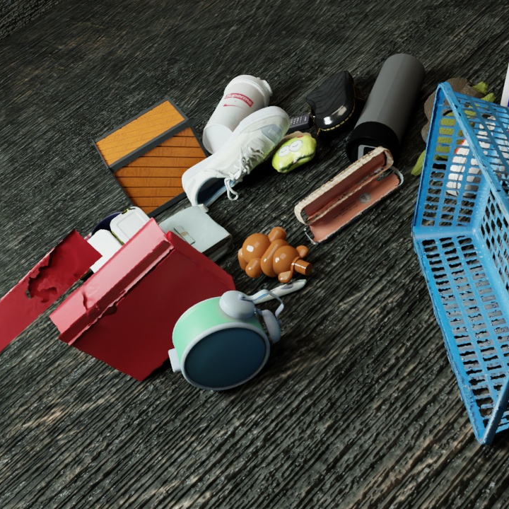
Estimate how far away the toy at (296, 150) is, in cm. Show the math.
Opposite edges: (271, 163), (316, 140)
True span across the line of sight ~ 9.3 cm
Span in the image = sqrt((316 - 271)**2 + (163 - 140)**2) = 51 px
Focal length ~ 650 px
Distance = focal length * true span / span in the image = 650 * 9.3 / 51 = 118.5 cm
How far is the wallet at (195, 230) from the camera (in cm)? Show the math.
Opposite edges: (169, 216), (227, 251)
True span across the line of sight ~ 11.6 cm
Span in the image = sqrt((227 - 169)**2 + (251 - 216)**2) = 68 px
Distance = focal length * true span / span in the image = 650 * 11.6 / 68 = 110.9 cm
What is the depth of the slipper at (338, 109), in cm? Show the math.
Opposite edges: (313, 121), (362, 96)
True span across the line of sight ~ 10.4 cm
Span in the image = sqrt((362 - 313)**2 + (121 - 96)**2) = 55 px
Distance = focal length * true span / span in the image = 650 * 10.4 / 55 = 122.9 cm
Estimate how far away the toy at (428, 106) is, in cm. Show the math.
Opposite edges: (411, 173), (494, 92)
True span across the line of sight ~ 18.6 cm
Span in the image = sqrt((494 - 411)**2 + (173 - 92)**2) = 116 px
Distance = focal length * true span / span in the image = 650 * 18.6 / 116 = 104.2 cm
